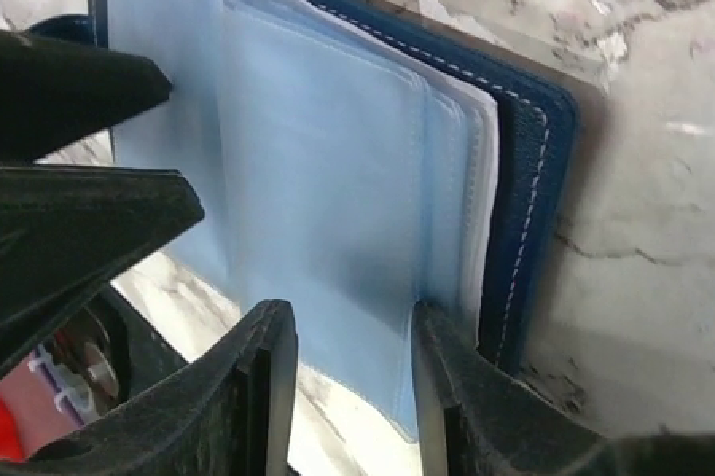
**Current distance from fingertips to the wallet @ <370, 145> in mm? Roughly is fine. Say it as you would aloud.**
thirty-eight millimetres

